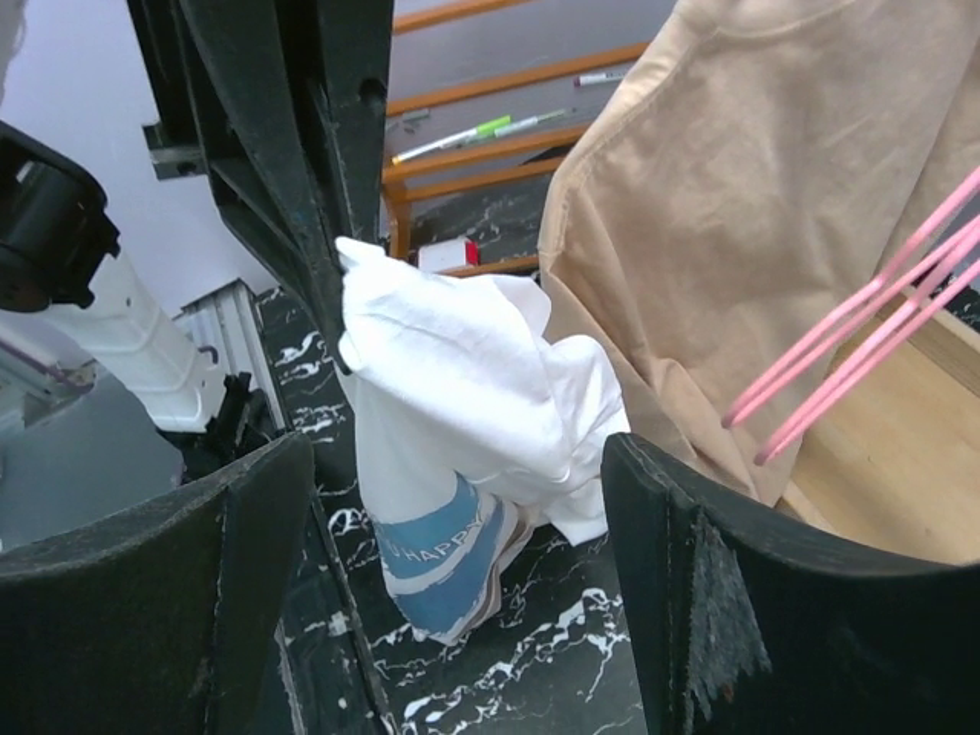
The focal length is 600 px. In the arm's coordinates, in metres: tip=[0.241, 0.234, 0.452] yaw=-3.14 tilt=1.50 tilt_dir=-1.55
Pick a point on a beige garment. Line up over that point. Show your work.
Beige garment: pixel (763, 156)
Spot straight below the gripper: (597, 690)
Error right in the picture ≈ 0.158 m
Error up in the picture ≈ 0.258 m
Picture right, in the arm's axes = (cos(yaw), sin(yaw)) = (cos(-3.14), sin(-3.14)) = (-1.000, -0.002)
Picture up, in the arm's axes = (-sin(yaw), cos(yaw)) = (0.002, -1.000)
Move = error right × picture right + error up × picture up = 0.158 × (-1.000, -0.002) + 0.258 × (0.002, -1.000) = (-0.157, -0.258) m
Goal = tip + move = (0.241, 0.234) + (-0.157, -0.258) = (0.084, -0.024) m
Length of the move = √((-0.157)² + (-0.258)²) = 0.302 m
Lined up already (within 0.02 m)? 0.302 ≥ 0.02, so no
